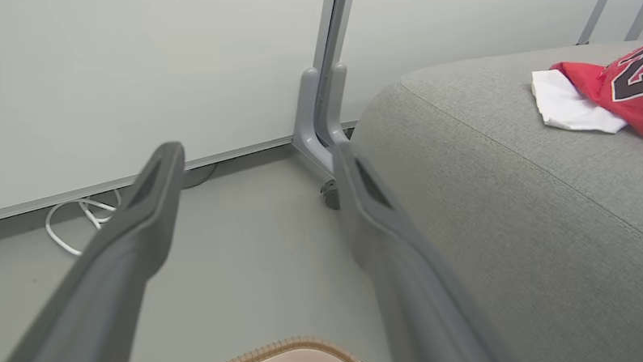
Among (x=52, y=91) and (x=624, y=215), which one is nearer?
(x=624, y=215)

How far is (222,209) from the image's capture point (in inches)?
30.74

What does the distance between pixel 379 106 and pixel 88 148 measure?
0.47 m

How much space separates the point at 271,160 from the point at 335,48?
29.9cm

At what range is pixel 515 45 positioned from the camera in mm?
1201

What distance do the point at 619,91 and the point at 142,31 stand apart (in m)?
0.62

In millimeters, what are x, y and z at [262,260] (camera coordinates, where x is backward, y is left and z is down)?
(-707, 103, 138)

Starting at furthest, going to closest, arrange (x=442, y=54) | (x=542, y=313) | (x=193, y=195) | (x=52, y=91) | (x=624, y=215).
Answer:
(x=442, y=54) → (x=193, y=195) → (x=52, y=91) → (x=542, y=313) → (x=624, y=215)

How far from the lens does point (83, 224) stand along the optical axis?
68.1cm

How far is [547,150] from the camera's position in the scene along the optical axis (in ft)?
1.45

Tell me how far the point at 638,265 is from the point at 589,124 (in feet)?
0.54

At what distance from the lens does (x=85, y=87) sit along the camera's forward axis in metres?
0.55

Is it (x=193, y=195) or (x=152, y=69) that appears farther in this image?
(x=193, y=195)

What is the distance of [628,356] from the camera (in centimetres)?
37.9

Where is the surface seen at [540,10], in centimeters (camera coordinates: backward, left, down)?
(-116.3, -63.9, -49.9)

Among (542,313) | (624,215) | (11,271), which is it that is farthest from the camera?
(11,271)

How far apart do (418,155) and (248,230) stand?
0.37 m

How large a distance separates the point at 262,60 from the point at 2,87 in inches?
16.48

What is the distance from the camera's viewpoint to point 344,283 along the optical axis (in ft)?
2.30

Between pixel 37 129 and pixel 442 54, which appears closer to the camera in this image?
pixel 37 129

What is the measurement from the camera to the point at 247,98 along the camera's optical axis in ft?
2.45

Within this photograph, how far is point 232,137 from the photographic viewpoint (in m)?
0.78

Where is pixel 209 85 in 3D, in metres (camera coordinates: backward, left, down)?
(-0.676, 0.200, -0.171)
